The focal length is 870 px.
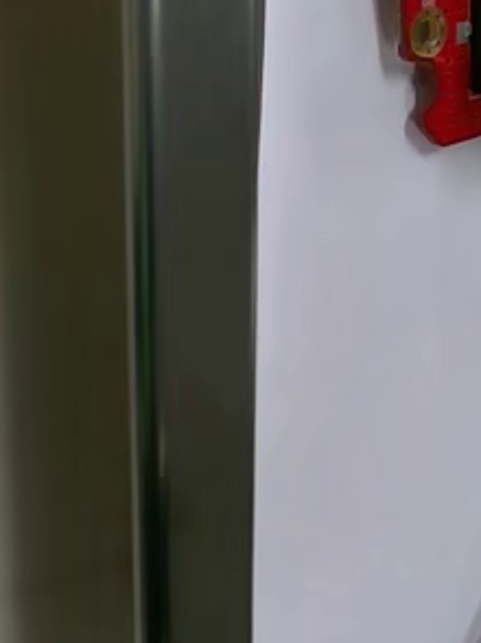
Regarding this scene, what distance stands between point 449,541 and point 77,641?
0.074 m

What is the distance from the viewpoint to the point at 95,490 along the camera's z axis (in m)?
0.115

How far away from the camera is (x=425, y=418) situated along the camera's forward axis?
0.491 ft

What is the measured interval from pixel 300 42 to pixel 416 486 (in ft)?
0.256

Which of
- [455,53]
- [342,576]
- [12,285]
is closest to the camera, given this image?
[12,285]

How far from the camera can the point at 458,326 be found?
0.149 meters

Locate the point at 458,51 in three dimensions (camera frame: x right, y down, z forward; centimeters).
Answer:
(3.1, -3.9, 12.7)

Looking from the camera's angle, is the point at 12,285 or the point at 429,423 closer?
the point at 12,285

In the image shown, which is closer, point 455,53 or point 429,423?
point 455,53

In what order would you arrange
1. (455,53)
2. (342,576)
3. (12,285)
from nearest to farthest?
(12,285)
(455,53)
(342,576)

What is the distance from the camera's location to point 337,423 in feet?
0.459

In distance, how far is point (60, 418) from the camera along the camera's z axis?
0.364 ft

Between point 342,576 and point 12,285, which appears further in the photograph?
point 342,576

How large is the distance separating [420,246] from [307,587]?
60 millimetres

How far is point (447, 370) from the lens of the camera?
0.149m

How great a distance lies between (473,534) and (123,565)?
74mm

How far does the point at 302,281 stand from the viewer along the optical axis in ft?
0.428

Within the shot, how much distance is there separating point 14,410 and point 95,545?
0.076ft

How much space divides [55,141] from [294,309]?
4.5 centimetres

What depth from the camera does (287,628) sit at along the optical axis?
144 mm

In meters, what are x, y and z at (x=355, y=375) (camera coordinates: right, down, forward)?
(0.018, 0.009, 0.140)

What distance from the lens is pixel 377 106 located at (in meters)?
0.130

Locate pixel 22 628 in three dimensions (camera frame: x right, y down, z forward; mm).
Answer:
(-29, 41, 114)
